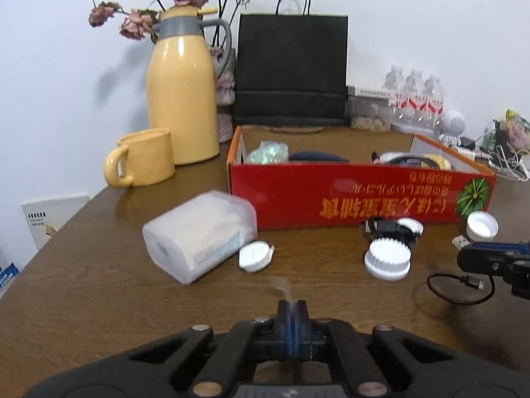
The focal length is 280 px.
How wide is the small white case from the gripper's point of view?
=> 0.028 meters.
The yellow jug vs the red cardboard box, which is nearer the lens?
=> The red cardboard box.
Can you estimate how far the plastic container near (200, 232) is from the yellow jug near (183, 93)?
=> 0.352 meters.
